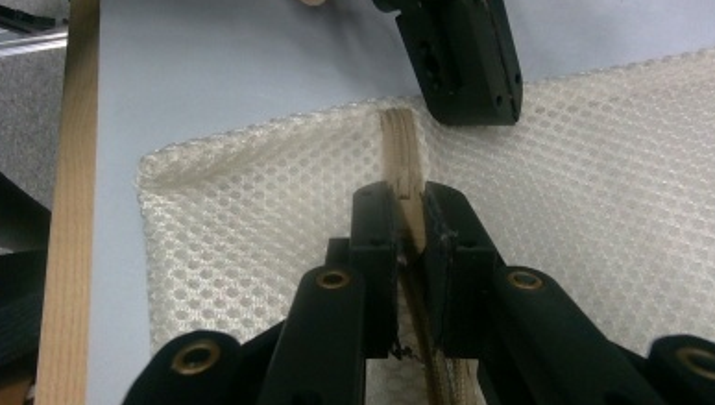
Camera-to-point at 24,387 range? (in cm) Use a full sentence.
The distance between the camera and the point at 24,387 comes out to 19.6 cm.
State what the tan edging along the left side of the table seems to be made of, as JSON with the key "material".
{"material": "wood"}
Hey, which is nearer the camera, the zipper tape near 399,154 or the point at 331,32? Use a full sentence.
Weighing the zipper tape near 399,154 against the point at 331,32 for camera distance, the nearer is the zipper tape near 399,154.
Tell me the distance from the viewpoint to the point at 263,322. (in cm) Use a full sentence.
The depth of the point at 263,322 is 9.3 cm.
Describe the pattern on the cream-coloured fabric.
mesh of small holes
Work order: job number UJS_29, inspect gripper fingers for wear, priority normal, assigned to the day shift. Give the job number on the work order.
The job number is UJS_29.
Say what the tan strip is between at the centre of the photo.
the black gripper fingers
